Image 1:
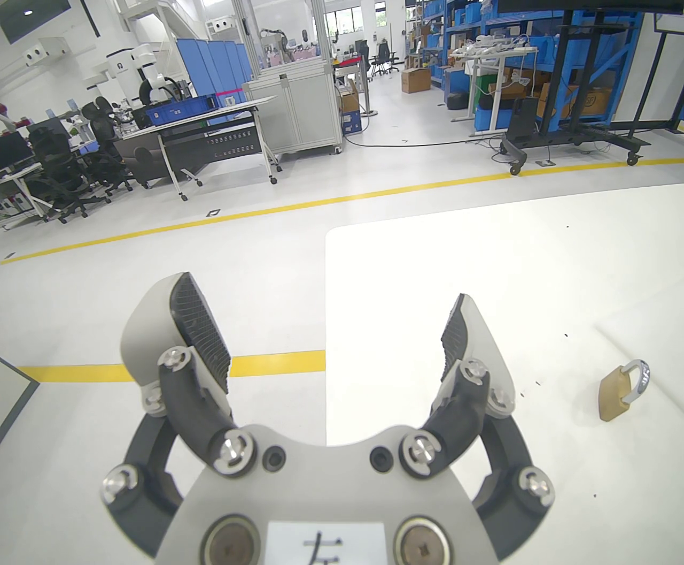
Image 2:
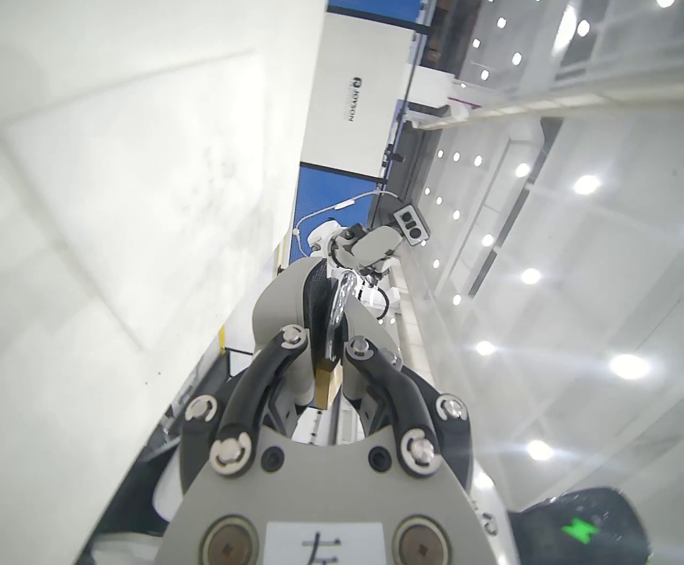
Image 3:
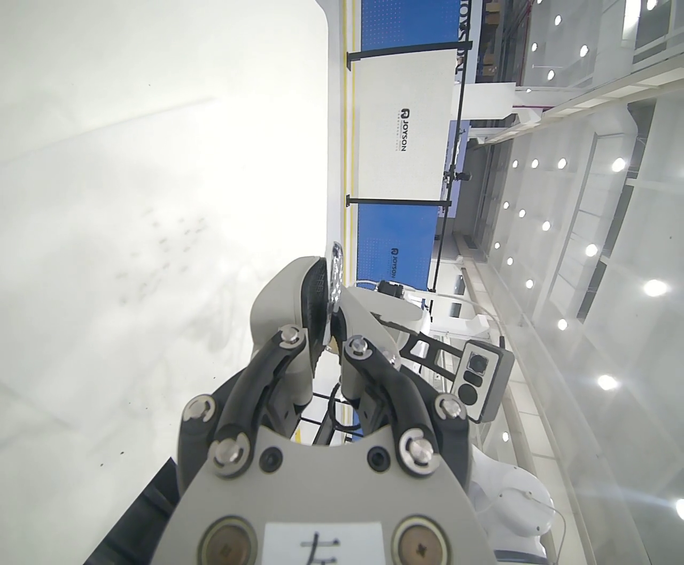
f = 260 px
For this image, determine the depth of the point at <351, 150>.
278 centimeters
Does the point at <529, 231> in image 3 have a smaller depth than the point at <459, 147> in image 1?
no
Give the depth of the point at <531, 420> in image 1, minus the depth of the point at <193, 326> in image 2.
-9 centimeters
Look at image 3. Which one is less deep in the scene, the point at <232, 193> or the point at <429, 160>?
the point at <232, 193>
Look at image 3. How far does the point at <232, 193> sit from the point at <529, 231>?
1109 centimeters
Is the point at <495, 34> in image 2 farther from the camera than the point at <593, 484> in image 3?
yes
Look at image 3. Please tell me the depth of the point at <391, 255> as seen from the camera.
314 centimeters
